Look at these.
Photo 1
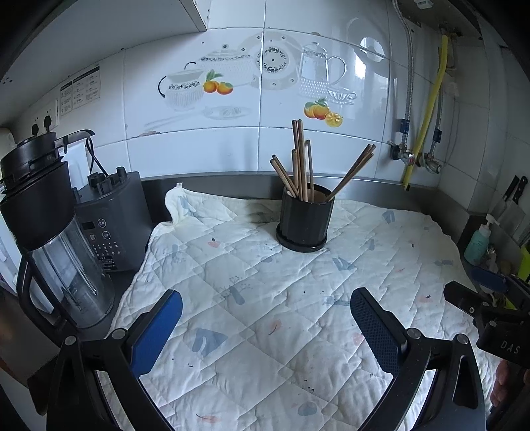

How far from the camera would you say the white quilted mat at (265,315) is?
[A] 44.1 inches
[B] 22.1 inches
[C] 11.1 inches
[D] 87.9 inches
C
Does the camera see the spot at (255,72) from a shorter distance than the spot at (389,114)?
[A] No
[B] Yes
B
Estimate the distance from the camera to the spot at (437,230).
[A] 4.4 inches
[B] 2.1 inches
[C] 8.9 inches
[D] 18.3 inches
D
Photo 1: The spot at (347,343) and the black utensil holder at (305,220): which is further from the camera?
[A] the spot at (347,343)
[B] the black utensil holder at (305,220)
B
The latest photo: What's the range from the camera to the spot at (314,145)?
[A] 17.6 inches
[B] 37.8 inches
A
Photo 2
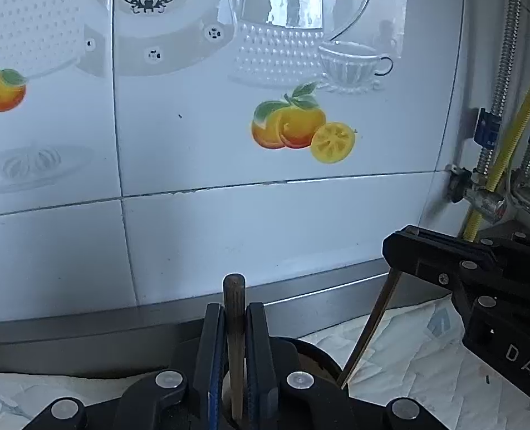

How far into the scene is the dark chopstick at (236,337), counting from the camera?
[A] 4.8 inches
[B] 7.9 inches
A
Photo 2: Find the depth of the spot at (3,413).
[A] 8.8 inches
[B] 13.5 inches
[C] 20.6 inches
A
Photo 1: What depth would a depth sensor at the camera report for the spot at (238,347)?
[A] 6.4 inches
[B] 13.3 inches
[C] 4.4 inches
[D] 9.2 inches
D
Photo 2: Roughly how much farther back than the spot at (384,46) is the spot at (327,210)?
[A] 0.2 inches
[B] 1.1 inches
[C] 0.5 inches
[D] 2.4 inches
D
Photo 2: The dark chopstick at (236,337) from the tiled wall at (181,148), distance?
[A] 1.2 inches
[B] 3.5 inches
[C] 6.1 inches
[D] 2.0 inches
C
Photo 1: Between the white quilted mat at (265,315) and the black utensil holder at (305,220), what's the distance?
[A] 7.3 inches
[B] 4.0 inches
A
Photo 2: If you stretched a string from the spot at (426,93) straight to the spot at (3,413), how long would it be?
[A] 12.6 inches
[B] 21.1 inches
B
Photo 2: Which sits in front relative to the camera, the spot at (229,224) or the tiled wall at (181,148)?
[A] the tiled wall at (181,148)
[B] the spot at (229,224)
A
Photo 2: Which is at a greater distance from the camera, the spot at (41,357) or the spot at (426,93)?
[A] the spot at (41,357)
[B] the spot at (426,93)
B
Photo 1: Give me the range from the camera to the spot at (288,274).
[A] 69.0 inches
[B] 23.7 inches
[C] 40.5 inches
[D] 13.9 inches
D
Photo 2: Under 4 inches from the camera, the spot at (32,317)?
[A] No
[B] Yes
A
